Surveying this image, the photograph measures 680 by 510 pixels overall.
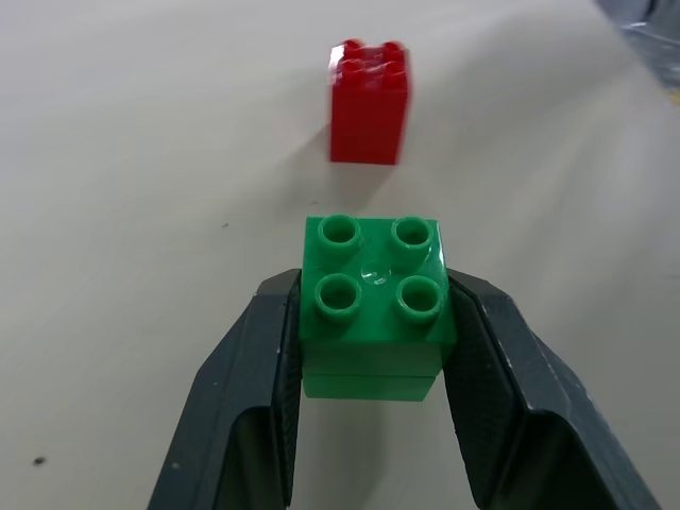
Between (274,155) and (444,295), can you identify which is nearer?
(444,295)

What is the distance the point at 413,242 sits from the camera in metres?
0.092

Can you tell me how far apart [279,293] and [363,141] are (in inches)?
4.61

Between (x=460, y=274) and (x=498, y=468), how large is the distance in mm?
38

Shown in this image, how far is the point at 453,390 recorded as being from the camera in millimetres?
82

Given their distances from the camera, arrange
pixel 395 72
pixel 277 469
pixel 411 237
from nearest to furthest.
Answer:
pixel 277 469 → pixel 411 237 → pixel 395 72

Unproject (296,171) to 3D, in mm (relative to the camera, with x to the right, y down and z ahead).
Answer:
(-19, -38, 185)

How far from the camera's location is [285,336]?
7.0 cm

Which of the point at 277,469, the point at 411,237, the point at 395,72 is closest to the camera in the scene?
the point at 277,469

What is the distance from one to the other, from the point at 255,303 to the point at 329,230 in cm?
2.4

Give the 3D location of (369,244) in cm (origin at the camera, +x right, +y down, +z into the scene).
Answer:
(0.6, -0.3, 9.0)

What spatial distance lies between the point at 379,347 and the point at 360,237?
23mm

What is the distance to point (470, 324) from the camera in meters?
0.075

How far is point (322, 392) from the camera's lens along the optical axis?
0.323 ft

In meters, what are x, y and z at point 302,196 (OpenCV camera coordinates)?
(-0.016, -0.026, 0.177)

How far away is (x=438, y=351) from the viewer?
0.081 metres

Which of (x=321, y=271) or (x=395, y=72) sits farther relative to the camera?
(x=395, y=72)

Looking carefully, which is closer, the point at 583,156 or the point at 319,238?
the point at 319,238

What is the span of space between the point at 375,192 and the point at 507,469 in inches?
5.08

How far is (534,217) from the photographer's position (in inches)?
6.54

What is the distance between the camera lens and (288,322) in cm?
7.4

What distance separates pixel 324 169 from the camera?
0.185 meters
